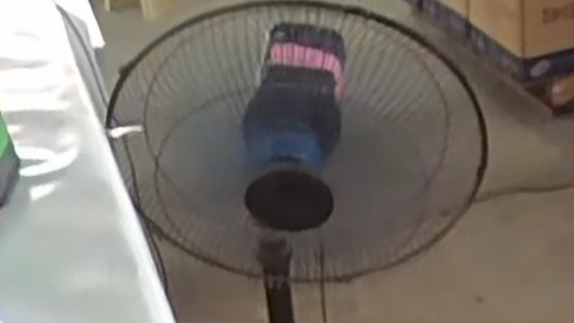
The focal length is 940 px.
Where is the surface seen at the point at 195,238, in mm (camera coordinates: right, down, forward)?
(-107, 89, 1095)

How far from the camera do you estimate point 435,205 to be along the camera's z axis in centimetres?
107.0

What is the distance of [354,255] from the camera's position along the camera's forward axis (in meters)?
1.130

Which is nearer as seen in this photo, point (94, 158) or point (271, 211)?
point (94, 158)

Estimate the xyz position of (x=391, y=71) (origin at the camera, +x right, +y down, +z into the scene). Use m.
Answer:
(0.101, -0.088, 0.940)

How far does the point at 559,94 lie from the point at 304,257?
1.312 metres

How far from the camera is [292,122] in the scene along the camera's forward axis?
0.987 meters

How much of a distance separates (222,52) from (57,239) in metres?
0.411

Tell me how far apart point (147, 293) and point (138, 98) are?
1.484ft

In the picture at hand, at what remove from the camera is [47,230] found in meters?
0.641

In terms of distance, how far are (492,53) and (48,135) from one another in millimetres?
1703

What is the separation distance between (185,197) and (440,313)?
81.6cm

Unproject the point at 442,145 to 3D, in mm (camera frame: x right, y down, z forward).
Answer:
(160, -16, 994)

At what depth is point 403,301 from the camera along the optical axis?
175.9 centimetres

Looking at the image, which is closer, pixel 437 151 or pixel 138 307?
pixel 138 307

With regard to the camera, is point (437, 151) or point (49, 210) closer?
point (49, 210)

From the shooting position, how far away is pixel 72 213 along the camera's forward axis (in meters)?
0.663

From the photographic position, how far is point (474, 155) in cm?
101.4

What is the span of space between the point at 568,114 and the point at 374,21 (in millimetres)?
1446

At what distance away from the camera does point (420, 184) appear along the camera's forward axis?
1.032m

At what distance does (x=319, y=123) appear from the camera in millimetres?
987

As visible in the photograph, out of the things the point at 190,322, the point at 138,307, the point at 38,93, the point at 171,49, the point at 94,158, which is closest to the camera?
the point at 138,307

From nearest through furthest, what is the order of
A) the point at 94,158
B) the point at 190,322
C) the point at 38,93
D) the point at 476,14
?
the point at 94,158 < the point at 38,93 < the point at 190,322 < the point at 476,14
